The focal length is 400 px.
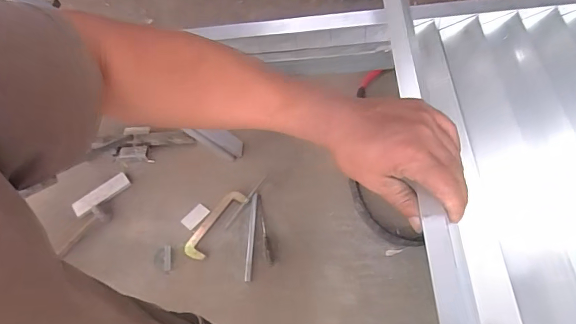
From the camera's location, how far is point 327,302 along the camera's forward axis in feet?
4.764

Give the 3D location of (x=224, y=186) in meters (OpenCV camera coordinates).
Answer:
(-0.281, 0.109, 1.800)

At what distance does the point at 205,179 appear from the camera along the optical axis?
182.8cm

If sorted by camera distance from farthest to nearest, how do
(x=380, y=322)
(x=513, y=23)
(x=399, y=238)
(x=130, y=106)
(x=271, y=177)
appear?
(x=271, y=177)
(x=399, y=238)
(x=380, y=322)
(x=513, y=23)
(x=130, y=106)

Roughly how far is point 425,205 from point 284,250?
51.58 inches

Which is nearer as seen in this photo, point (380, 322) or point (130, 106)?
point (130, 106)

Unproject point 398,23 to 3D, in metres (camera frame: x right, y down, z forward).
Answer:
(0.247, -0.310, 0.908)

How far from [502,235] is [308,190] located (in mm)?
849

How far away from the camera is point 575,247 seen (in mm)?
918

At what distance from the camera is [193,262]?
1.610 m

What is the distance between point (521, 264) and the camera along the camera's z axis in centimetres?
99.4

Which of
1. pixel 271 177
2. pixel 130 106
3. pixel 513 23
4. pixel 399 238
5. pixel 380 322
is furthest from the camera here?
pixel 271 177

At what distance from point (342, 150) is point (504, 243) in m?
0.836

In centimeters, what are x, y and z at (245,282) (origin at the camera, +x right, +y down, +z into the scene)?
(-16.3, 46.3, 154.6)

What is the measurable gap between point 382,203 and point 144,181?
1117mm

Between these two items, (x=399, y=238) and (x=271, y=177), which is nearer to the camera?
(x=399, y=238)

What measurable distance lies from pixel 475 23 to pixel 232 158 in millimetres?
1238

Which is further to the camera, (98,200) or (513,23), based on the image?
(98,200)

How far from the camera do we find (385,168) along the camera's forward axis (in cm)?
34.6

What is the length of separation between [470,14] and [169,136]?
1.434 meters

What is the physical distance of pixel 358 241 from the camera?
155.9cm

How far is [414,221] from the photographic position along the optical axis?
0.364 meters

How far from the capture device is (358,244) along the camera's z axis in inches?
61.02
